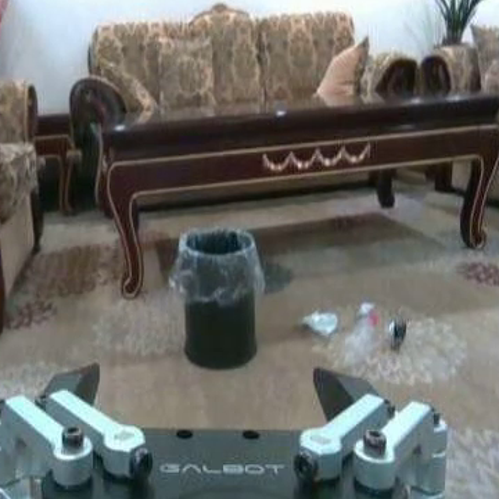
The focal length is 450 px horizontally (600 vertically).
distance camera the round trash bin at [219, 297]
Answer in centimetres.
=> Roughly 123 centimetres
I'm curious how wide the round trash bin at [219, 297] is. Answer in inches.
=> Roughly 8 inches
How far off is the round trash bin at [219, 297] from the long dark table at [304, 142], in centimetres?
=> Roughly 75 centimetres
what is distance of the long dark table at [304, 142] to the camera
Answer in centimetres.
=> Roughly 175 centimetres
